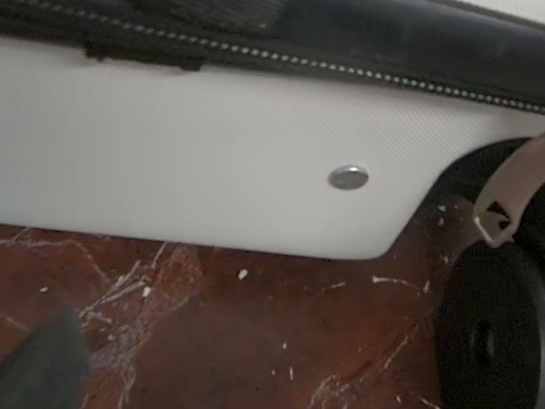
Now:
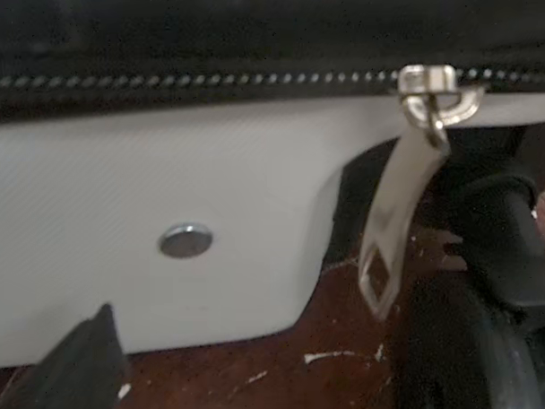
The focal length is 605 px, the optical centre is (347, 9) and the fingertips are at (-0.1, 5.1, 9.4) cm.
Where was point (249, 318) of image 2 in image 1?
[358, 243]
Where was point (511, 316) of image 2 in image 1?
out of view
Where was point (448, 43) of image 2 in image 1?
out of view
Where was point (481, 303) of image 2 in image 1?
[536, 268]
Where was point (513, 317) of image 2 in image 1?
out of view
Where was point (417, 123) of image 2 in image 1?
out of view
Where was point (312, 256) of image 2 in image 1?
[412, 209]
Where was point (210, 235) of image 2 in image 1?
[366, 177]
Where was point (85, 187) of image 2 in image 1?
[310, 127]
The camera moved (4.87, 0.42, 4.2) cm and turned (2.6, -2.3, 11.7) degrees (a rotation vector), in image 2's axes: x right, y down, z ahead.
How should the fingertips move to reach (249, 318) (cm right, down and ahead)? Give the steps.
Same point in image 1: (358, 243)
Lens distortion: small
With the camera's turn undone = (358, 243) rotated by (-2.6, 2.3, -11.7) degrees = (434, 266)
Shift in x = 434 − 249 = 185 px
Pixels from centre = 434 − 347 = 87 px
Depth = (focal length × move right − pixels from centre × move ahead) ÷ shift = (605 × 4.87 − 87 × 4.2) ÷ 185 = (2946.35 − 365.4) ÷ 185 = 2580.95 ÷ 185 = 14.0 cm
Right of the camera ≈ -2.3 cm
Down from the camera ≈ 6.6 cm
Offset = (right, down, depth) − fingertips = (-2.3, 6.6, 14.0) − (-0.1, 5.1, 9.4) = (-2.2, 1.5, 4.6) cm
Between the fingers? no
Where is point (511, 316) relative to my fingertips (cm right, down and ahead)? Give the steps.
Same point in image 1: out of view, so can't triangulate
Depth ≈ 12.3 cm
Right of the camera ≈ 3.3 cm
Down from the camera ≈ 5.8 cm
Offset = (right, down, depth) − fingertips = (3.3, 5.8, 12.3) − (-0.1, 5.1, 9.4) = (3.4, 0.7, 2.9) cm
Between the fingers? no
